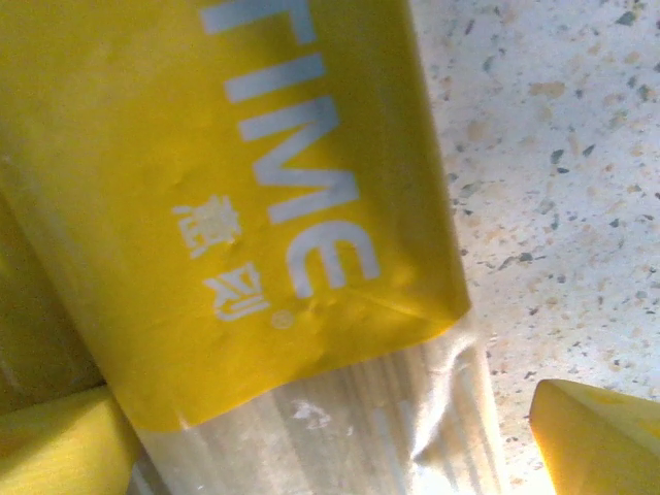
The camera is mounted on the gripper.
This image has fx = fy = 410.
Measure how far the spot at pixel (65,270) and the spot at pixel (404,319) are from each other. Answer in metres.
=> ~0.07m
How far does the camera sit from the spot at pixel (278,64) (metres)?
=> ~0.07m
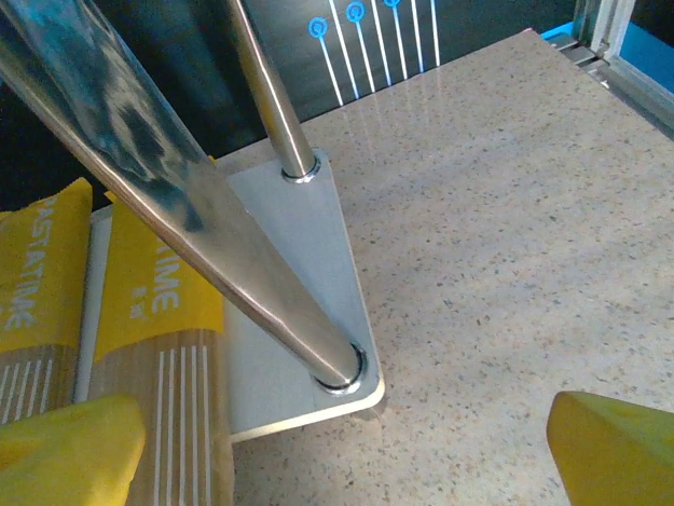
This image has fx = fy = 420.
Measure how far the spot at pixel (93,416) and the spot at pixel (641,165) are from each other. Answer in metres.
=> ~0.38m
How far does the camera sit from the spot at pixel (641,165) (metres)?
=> ~0.32m
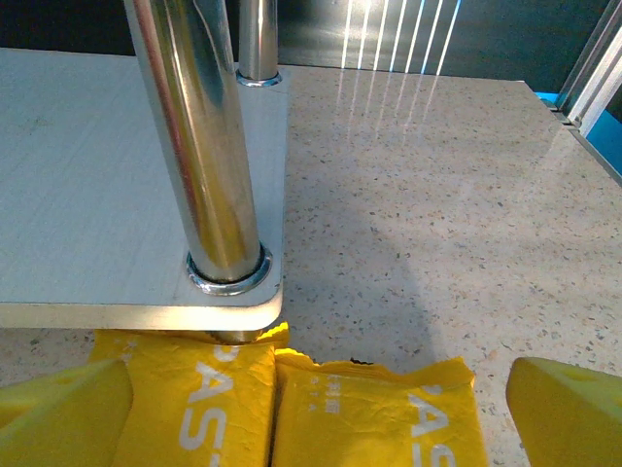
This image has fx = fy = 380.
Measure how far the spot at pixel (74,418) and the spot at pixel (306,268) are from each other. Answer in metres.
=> ~0.16m
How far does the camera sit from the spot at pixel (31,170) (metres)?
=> ~0.17m
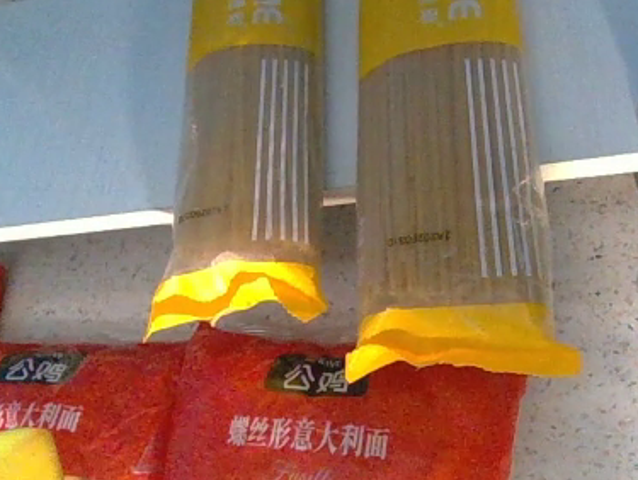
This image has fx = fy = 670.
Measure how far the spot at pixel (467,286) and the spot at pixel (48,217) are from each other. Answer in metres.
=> ~0.25m
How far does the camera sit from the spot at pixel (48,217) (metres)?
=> ~0.39m
